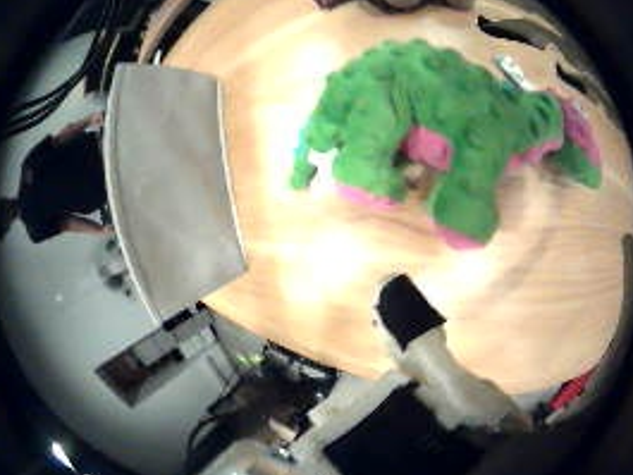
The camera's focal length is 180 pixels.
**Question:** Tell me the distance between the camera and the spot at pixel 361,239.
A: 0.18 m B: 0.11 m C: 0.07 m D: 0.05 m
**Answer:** A

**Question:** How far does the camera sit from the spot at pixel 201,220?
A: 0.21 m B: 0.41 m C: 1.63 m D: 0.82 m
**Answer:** A

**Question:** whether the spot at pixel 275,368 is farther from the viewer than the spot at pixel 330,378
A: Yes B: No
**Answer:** A

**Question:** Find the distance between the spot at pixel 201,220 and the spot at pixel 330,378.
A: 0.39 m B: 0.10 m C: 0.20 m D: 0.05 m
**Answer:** A

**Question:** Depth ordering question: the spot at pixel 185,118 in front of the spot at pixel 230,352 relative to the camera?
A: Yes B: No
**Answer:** A

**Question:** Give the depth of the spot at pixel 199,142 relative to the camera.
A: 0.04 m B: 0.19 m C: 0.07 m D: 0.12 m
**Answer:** B

